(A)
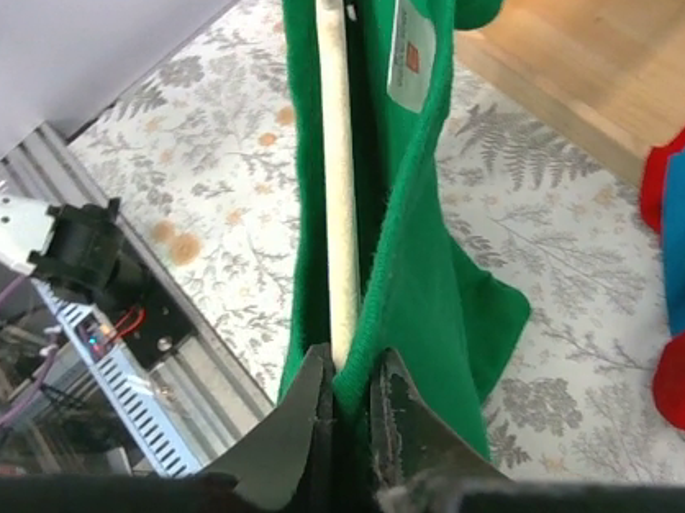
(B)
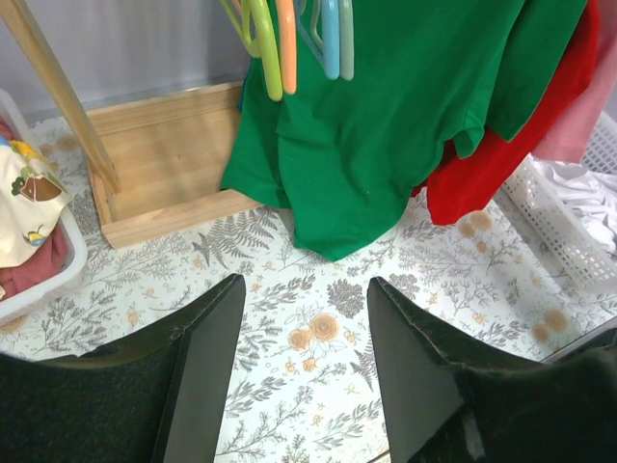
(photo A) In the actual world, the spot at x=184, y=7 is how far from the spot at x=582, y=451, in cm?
~75.2 cm
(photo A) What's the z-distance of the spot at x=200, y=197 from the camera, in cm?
~76.7 cm
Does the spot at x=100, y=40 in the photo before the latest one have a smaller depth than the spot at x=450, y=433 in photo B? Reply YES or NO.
NO
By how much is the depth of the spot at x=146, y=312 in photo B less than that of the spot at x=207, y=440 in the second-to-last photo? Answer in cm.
10.9 cm
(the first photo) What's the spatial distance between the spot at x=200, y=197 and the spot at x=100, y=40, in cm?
~27.9 cm
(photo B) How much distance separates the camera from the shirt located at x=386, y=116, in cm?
~49.9 cm
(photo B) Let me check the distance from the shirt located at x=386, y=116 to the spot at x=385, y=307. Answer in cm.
~42.9 cm
